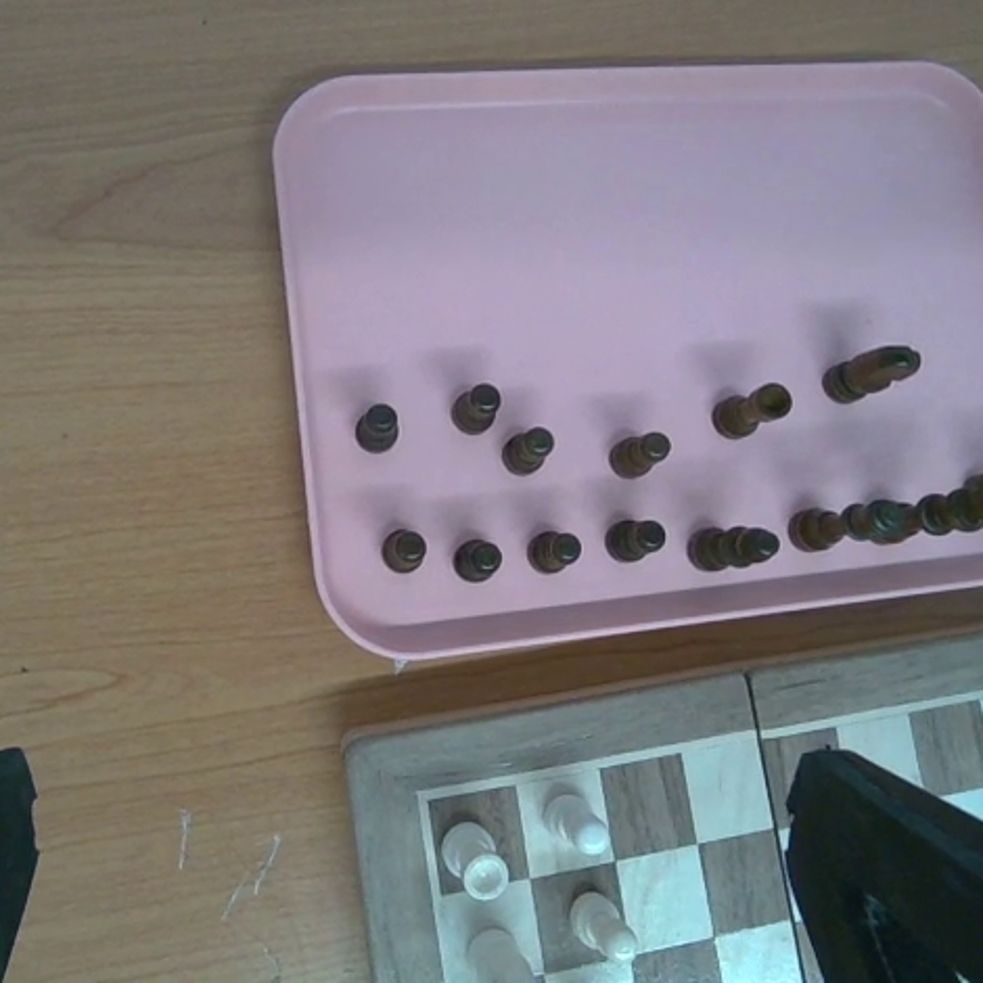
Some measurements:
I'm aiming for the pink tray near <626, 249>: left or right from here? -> Relative to the gripper, the pink tray near <626, 249> is on the right.
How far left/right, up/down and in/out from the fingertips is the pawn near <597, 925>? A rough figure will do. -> Relative to the gripper's fingertips, the pawn near <597, 925> is positioned 59 mm right, 155 mm down and 105 mm forward.
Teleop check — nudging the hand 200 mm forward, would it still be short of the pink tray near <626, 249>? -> yes
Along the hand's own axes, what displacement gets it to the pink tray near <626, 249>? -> The hand-frame displacement from the fingertips to the pink tray near <626, 249> is 85 mm right, 27 mm up and 267 mm forward.
